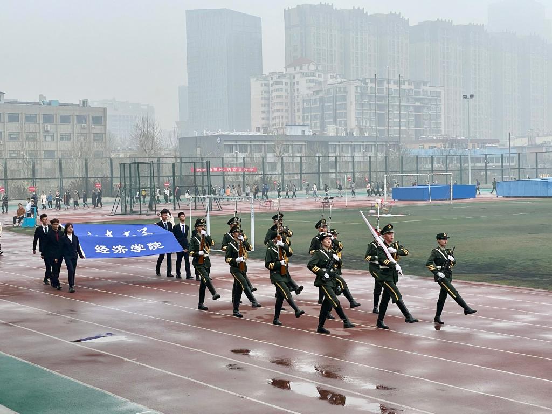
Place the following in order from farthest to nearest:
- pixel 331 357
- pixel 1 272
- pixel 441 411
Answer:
1. pixel 1 272
2. pixel 331 357
3. pixel 441 411

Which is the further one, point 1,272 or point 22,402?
point 1,272

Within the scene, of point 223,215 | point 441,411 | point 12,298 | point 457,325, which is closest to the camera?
point 441,411

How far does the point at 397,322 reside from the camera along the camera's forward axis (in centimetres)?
1585

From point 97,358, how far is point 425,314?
743cm

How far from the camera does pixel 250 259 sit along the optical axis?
28.0m

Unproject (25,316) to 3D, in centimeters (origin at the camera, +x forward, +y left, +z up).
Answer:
(1733, 581, -253)

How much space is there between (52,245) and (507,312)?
494 inches

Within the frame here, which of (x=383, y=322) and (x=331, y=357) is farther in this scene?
(x=383, y=322)

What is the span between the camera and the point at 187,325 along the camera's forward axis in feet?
51.9

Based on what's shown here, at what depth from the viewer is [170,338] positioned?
47.9ft

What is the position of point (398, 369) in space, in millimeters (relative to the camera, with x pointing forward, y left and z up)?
(11969, -1957, -2604)

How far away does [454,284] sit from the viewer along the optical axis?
69.2ft

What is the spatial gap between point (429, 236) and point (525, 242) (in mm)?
4986

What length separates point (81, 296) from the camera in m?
20.2

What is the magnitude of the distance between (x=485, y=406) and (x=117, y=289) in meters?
13.4

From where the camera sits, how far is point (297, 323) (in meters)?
15.9

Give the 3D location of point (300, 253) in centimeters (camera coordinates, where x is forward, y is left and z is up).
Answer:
(2939, -97, -181)

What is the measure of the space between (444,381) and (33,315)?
1022 cm

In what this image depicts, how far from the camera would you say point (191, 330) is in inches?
605

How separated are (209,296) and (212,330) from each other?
427 cm

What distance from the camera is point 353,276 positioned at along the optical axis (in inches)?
902

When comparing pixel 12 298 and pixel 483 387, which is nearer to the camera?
pixel 483 387
